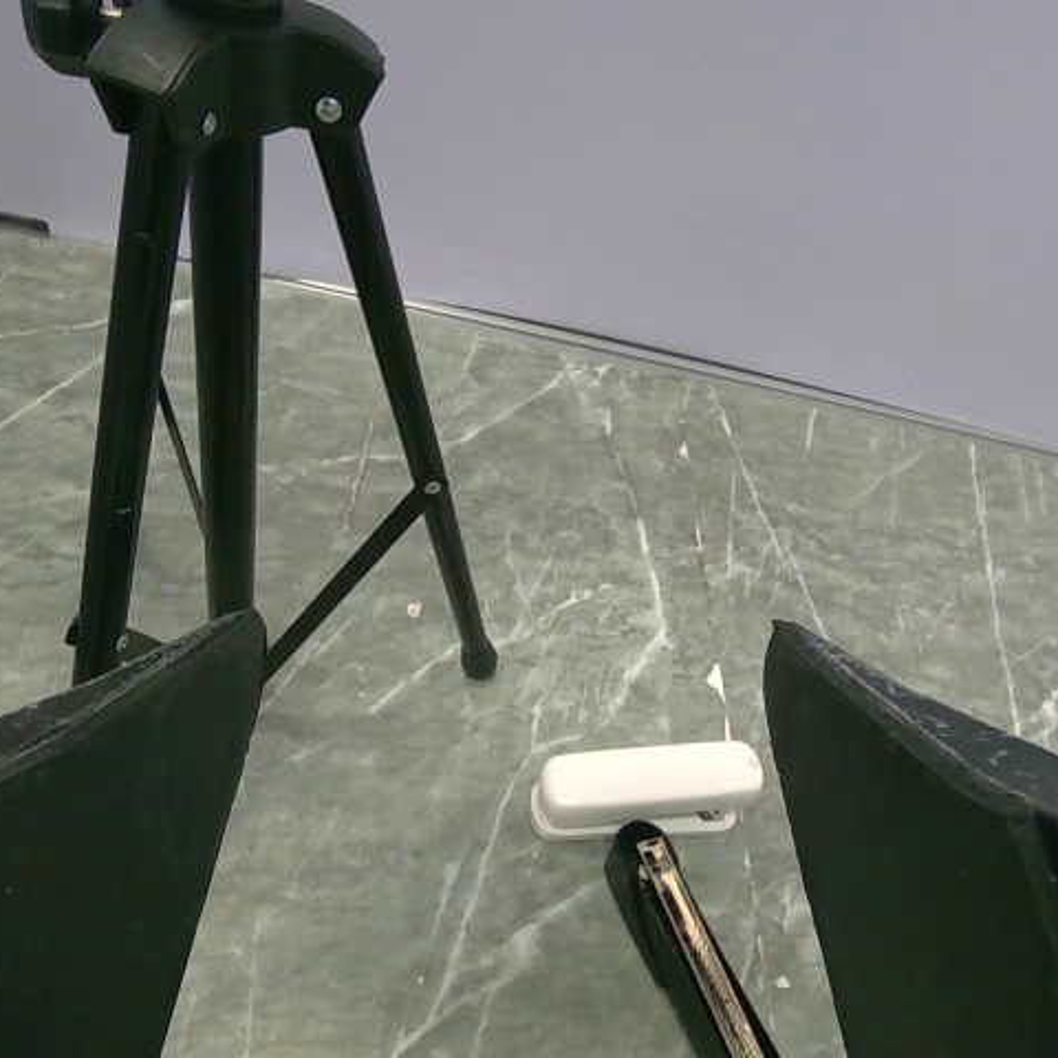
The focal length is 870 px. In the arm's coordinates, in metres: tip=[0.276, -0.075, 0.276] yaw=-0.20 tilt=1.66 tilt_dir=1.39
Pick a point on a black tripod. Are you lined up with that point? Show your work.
Black tripod: pixel (199, 78)
Going straight down, the gripper lands at: (342, 1041)
Error right in the picture ~ -0.082 m
Error up in the picture ~ 0.105 m
Picture right, in the arm's axes = (cos(yaw), sin(yaw)) = (cos(-0.20), sin(-0.20)) = (0.980, -0.199)
Picture up, in the arm's axes = (-sin(yaw), cos(yaw)) = (0.199, 0.980)
Move = error right * picture right + error up * picture up = -0.082 * (0.980, -0.199) + 0.105 * (0.199, 0.980) = (-0.059, 0.119) m
Target = tip + move = (0.276, -0.075) + (-0.059, 0.119) = (0.217, 0.044) m
Length of the move = sqrt((-0.059)**2 + 0.119**2) = 0.133 m
Lined up (within 0.02 m)? 0.133 >= 0.02, so no
